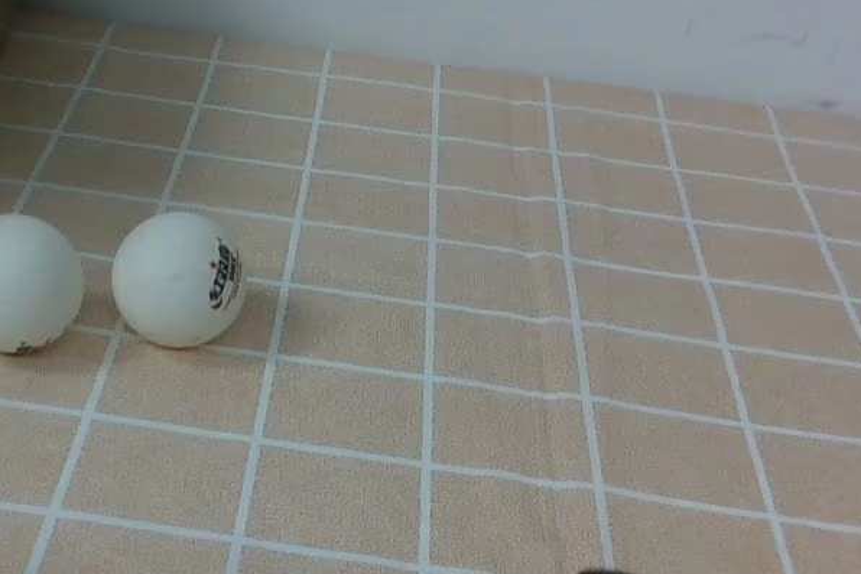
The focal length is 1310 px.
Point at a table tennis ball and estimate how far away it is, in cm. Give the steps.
Position in the image: (15, 266)
Edges: (13, 214), (13, 353)
Apparent span = 353 − 214 = 139 px
Real span ≈ 4.0 cm
Distance from the camera = focal length × real span / apparent span = 1310 × 4.0 / 139 = 37.7 cm
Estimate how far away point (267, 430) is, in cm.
36.8
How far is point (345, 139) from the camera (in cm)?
51.4
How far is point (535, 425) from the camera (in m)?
0.380
